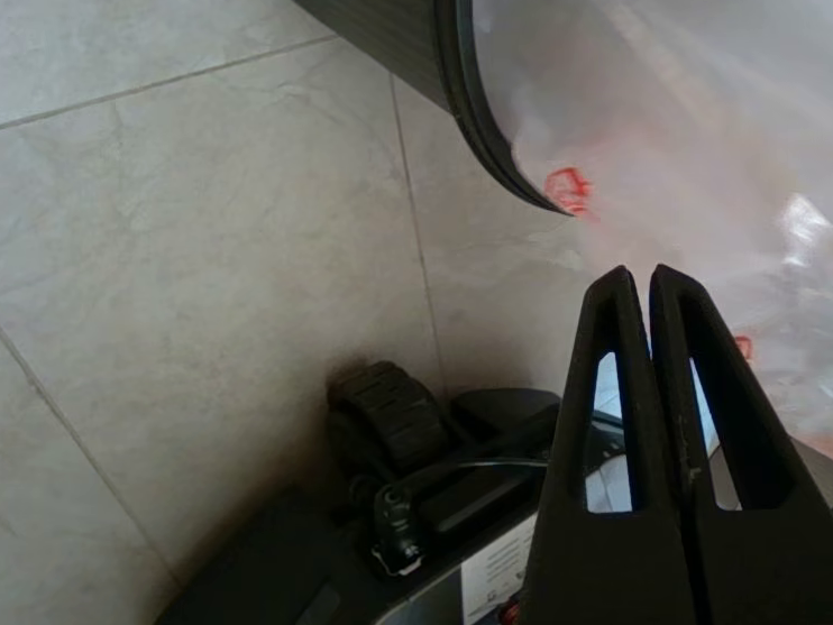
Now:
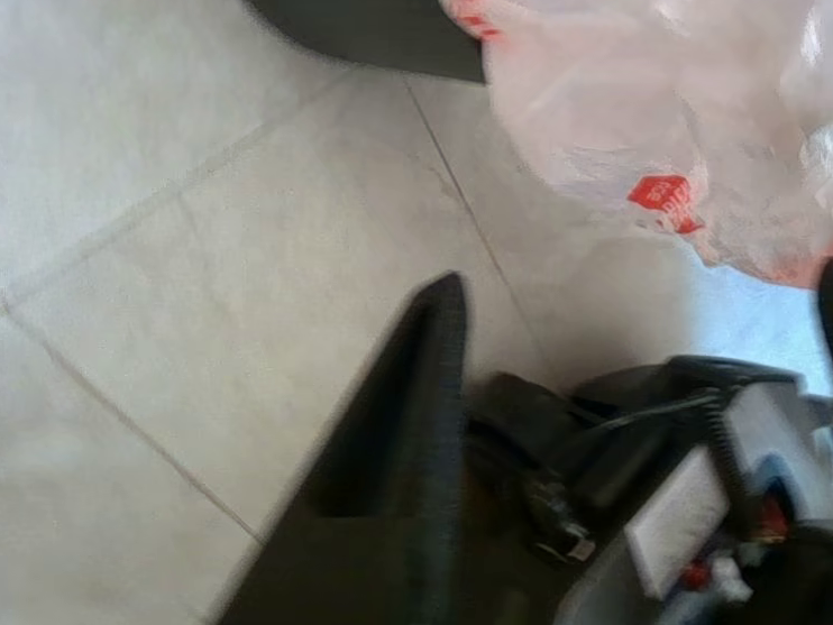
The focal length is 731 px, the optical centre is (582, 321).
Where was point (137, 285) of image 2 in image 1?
[38, 178]
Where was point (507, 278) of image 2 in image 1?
[428, 272]
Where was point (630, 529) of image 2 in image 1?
[462, 560]
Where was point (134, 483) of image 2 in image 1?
out of view
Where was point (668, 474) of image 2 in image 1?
[515, 519]
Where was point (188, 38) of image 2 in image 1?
out of view
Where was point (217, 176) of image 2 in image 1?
[161, 95]
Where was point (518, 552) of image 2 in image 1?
[346, 552]
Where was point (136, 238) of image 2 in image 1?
[52, 131]
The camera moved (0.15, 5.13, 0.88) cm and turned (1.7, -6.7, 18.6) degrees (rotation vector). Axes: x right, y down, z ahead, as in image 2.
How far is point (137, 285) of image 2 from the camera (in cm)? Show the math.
Match in image 1: (38, 178)
Lens distortion: small
Without the rotation = (38, 178) rotated by (-1.7, 6.7, -18.6) degrees = (148, 364)
Shift in y = 364 - 285 = 79 px
Pixels from centre = 364 - 321 = 43 px
Depth = (focal length × move down - pixels from centre × move ahead) / shift = (731 × 5.13 - 43 × 0.88) / 79 = (3750.03 - 37.84) / 79 = 3712.19 / 79 = 47.0 cm
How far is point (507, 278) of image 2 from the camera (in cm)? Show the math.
Match in image 1: (428, 272)
Lens distortion: small
Without the rotation = (428, 272) rotated by (-1.7, 6.7, -18.6) degrees = (510, 331)
Shift in y = 331 - 278 = 53 px
Pixels from centre = 331 - 321 = 10 px
Depth = (focal length × move down - pixels from centre × move ahead) / shift = (731 × 5.13 - 10 × 0.88) / 53 = (3750.03 - 8.8) / 53 = 3741.23 / 53 = 70.6 cm
